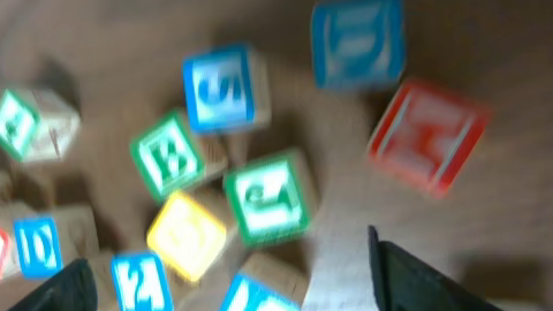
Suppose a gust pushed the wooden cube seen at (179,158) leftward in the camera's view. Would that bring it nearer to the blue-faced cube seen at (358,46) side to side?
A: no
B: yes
A
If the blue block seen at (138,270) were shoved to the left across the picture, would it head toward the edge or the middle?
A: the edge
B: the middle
A
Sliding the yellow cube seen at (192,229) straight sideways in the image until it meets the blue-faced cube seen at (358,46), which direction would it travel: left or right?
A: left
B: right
B
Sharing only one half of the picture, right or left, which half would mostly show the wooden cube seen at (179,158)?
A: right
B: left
B
